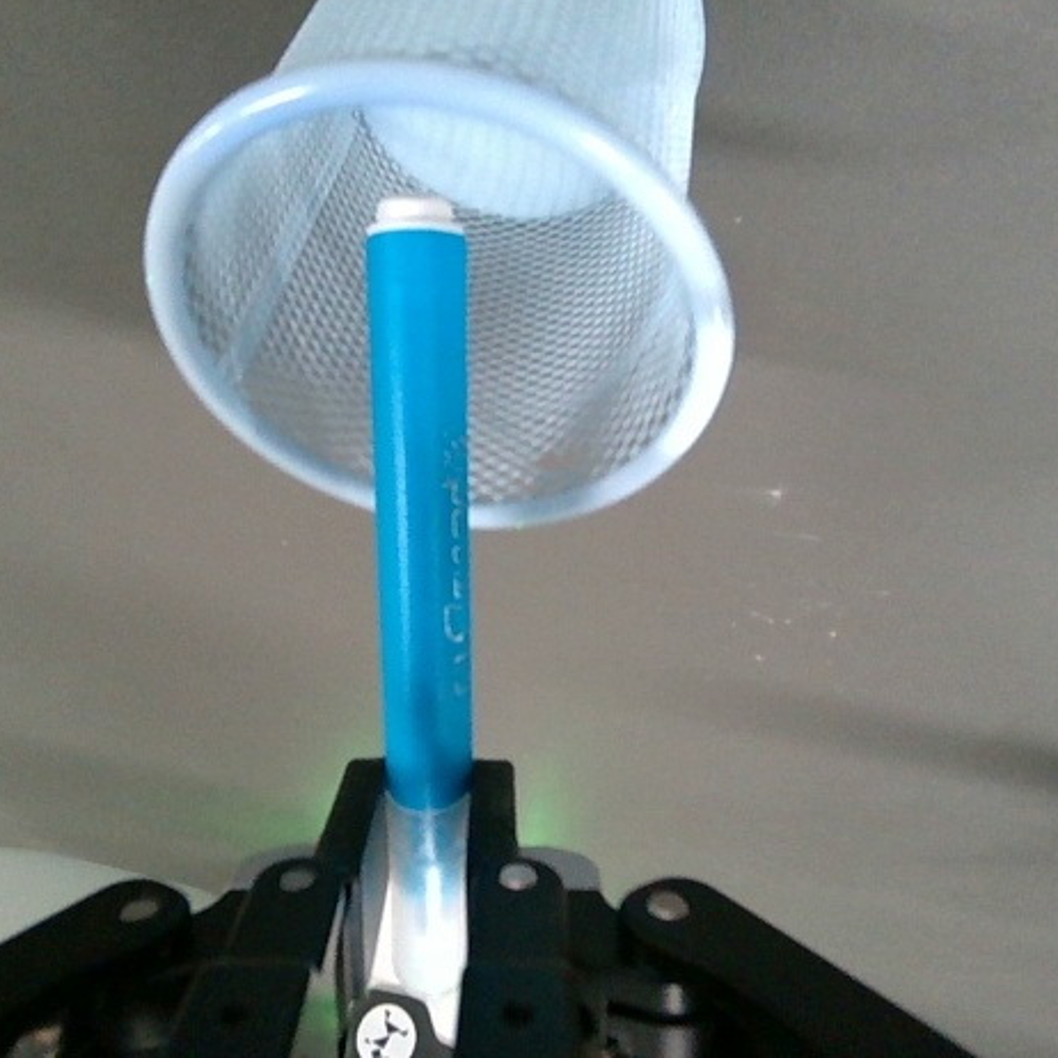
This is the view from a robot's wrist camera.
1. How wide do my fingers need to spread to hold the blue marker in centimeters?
1.4 centimetres.
